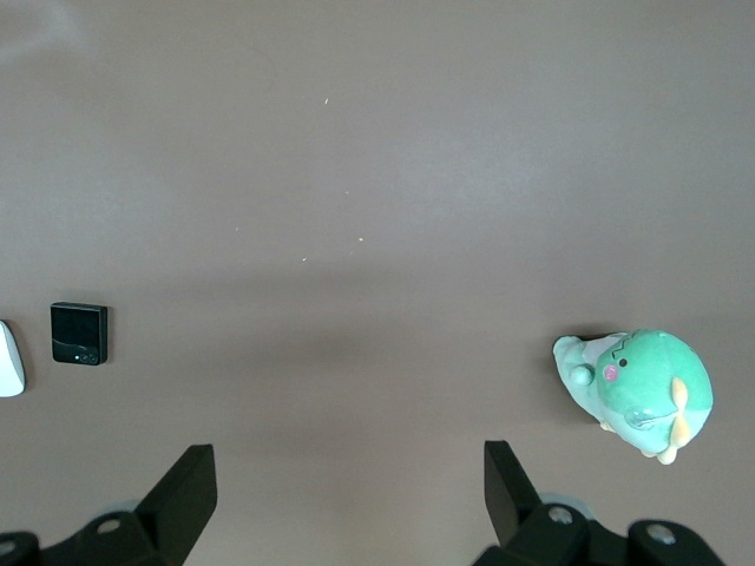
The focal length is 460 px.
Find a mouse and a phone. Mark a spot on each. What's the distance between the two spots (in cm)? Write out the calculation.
Mouse: at (7, 360), depth ≈ 63.9 cm
Phone: at (78, 334), depth ≈ 62.3 cm
Gap across the image ≈ 11.7 cm
Depth gap = 63.9 − 62.3 = 1.6 cm
Distance = √(gap across the image² + depth gap²) = √(11.7² + 1.6²) = 11.8 cm
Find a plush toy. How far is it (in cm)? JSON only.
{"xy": [645, 387], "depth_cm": 43.7}
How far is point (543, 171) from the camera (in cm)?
57.4
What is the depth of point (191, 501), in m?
0.131
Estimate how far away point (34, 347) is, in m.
0.650
